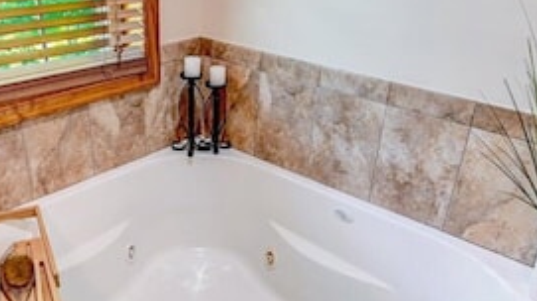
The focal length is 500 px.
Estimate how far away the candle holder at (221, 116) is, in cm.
200.2
